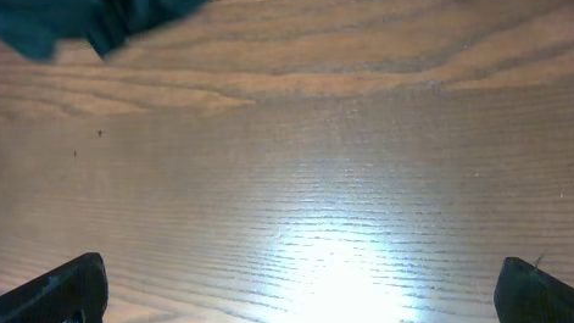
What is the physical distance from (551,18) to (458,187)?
0.381 ft

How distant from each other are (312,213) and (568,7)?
8.30 inches

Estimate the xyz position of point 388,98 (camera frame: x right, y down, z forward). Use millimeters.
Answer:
(70, -44, 268)

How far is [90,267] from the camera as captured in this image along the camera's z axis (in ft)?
0.301

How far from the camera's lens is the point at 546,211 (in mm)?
239

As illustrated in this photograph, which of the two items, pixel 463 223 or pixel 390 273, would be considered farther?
pixel 390 273

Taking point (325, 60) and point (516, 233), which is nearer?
point (516, 233)

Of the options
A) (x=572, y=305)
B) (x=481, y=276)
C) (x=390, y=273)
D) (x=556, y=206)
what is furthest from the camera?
(x=390, y=273)

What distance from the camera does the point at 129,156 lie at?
36.0 centimetres

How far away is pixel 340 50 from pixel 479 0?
94mm

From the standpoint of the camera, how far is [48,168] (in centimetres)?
40.2

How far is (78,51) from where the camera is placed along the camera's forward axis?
37.2 cm

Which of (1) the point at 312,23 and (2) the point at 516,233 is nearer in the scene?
(2) the point at 516,233

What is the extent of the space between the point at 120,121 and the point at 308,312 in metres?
0.232

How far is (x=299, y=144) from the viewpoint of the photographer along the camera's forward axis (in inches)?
11.69

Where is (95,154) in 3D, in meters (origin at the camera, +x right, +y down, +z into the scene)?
(-0.179, -0.007, 0.375)

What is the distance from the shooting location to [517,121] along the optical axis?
239 millimetres

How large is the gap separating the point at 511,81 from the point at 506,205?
0.257ft

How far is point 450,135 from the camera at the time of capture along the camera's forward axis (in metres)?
0.255

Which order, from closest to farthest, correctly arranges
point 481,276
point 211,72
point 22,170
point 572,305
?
1. point 572,305
2. point 481,276
3. point 211,72
4. point 22,170

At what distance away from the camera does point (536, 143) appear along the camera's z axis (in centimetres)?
23.7

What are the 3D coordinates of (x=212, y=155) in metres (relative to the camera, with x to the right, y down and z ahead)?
(-0.060, -0.005, 0.327)

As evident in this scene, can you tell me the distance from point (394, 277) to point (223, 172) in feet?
0.501
